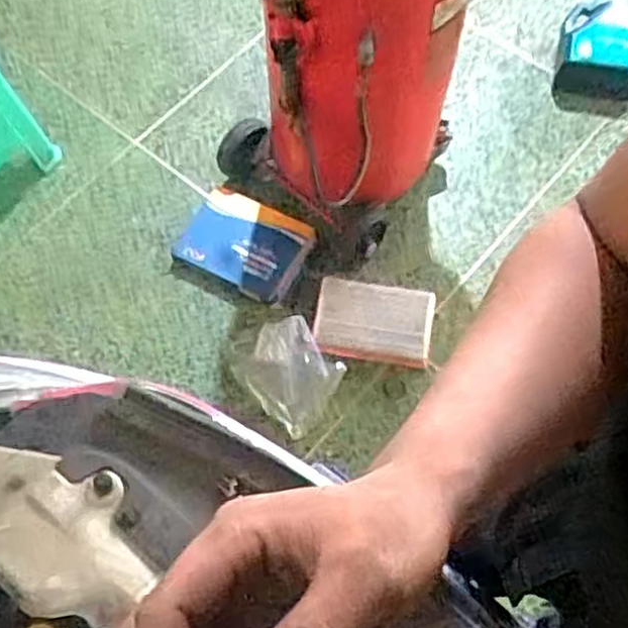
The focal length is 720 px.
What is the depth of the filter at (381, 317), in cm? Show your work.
Opposite edges: (314, 314), (432, 333)
Real size ≈ 26.5 cm
Size in the image = √((432 − 314)² + (333 − 314)²) = 120 px
Distance = focal length × real size / size in the image = 720 × 26.5 / 120 = 159.0 cm
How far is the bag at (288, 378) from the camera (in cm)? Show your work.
Opposite edges: (255, 335), (327, 411)
Real size ≈ 22.4 cm
Size in the image = √((327 − 255)² + (411 − 335)²) = 105 px
Distance = focal length × real size / size in the image = 720 × 22.4 / 105 = 153.6 cm
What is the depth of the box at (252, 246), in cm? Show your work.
Opposite edges: (190, 220), (301, 273)
Real size ≈ 28.3 cm
Size in the image = √((301 − 190)² + (273 − 220)²) = 123 px
Distance = focal length × real size / size in the image = 720 × 28.3 / 123 = 165.7 cm
